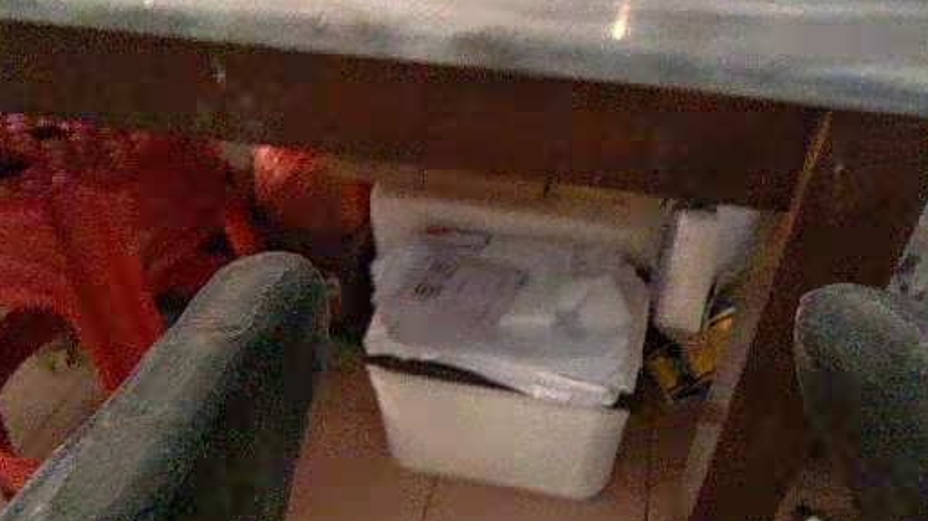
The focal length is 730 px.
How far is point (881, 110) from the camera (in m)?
0.32
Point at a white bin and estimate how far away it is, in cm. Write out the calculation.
Position in the image: (448, 428)
Opposite edges: (384, 416), (615, 457)
Apparent span = sqrt((615 - 384)^2 + (457 - 416)^2) = 235 px
Physical span: about 29.7 cm
Distance = focal length * physical span / apparent span = 730 * 29.7 / 235 = 92.3 cm
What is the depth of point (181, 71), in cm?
37.3
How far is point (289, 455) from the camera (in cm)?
8.7
